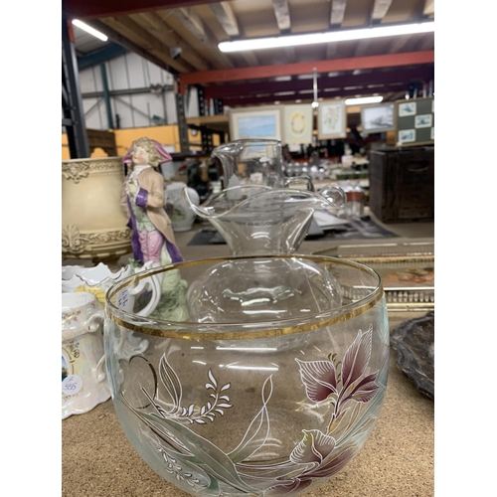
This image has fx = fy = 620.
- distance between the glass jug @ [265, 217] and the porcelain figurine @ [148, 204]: 17.3 centimetres
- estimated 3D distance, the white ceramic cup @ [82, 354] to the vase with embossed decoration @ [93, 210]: 32.8 centimetres
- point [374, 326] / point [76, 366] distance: 30.7 centimetres
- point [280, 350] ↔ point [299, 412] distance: 7.0 centimetres
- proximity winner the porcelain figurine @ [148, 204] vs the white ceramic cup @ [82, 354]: the white ceramic cup
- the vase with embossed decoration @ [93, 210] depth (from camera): 89.6 centimetres
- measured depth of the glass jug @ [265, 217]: 70.3 centimetres
